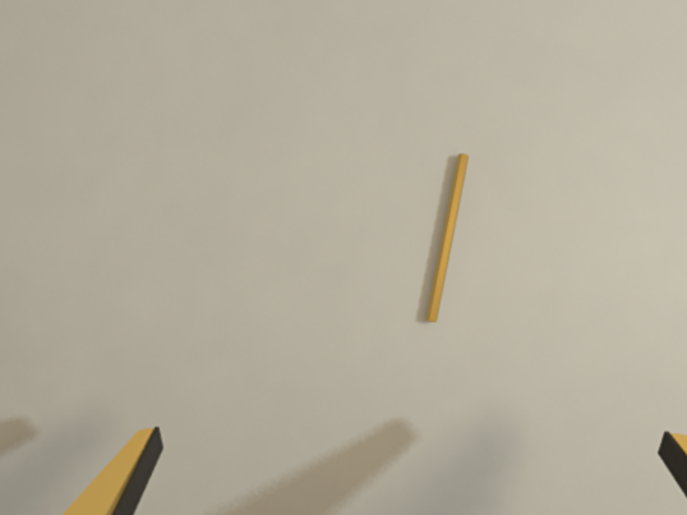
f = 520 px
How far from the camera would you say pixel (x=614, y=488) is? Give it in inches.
6.0
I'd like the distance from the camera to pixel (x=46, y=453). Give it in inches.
6.0
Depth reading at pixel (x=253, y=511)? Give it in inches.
6.0
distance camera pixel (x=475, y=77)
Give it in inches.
6.3
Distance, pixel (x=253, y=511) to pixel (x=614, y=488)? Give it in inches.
4.1
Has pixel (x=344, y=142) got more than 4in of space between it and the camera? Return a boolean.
True
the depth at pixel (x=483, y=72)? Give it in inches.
6.3
